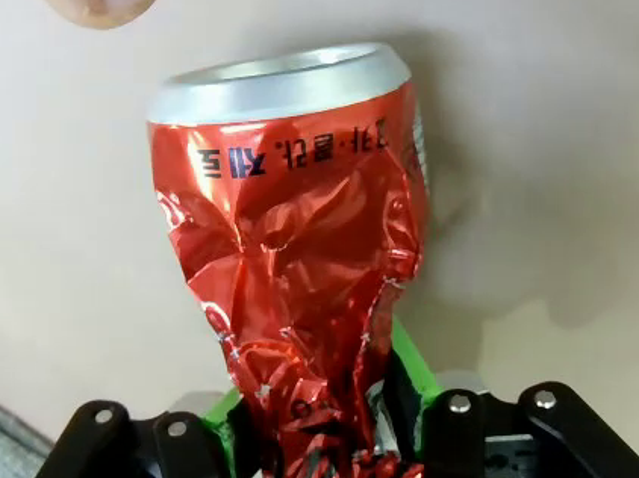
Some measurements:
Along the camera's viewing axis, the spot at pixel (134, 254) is 18.1 centimeters out.
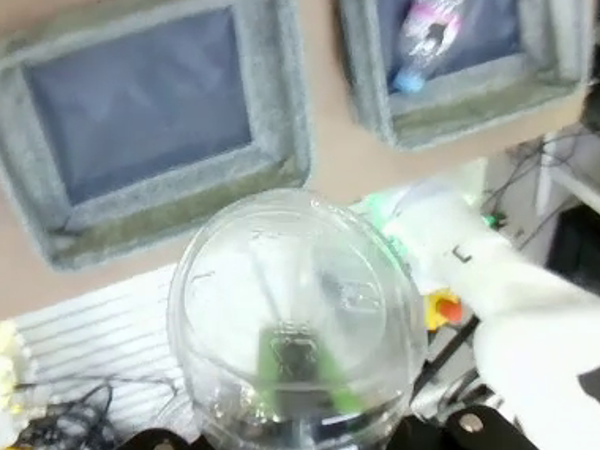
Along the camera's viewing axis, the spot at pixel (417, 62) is 60.5 centimeters out.
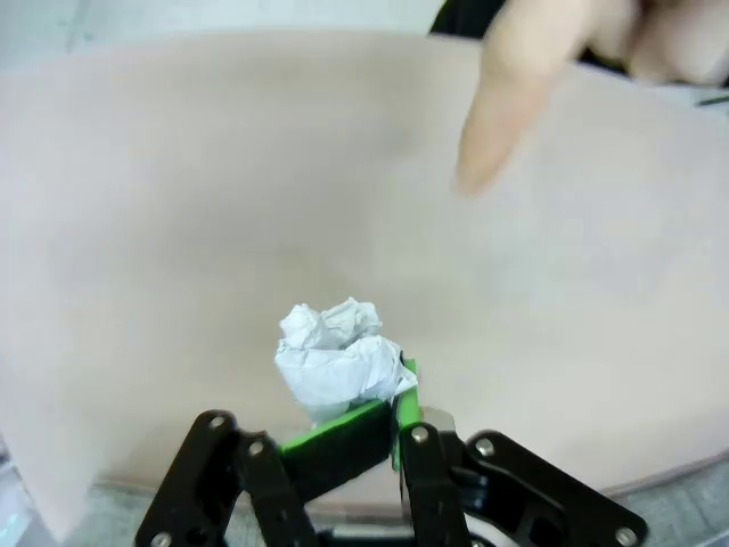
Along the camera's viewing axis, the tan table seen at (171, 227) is 17.9 centimeters out.
